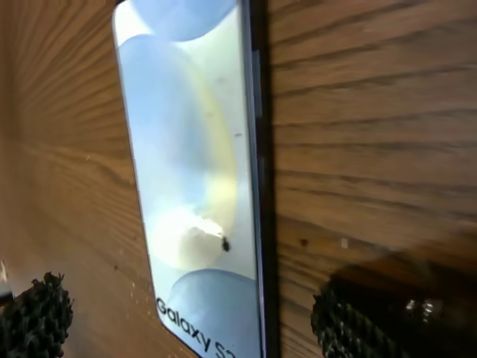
in-hand camera vertical offset from the gripper axis to the phone - Up by 68 mm
fingertips to the phone along approach axis - 37 mm
L/R offset from the fingertips to the phone - Left by 4 mm
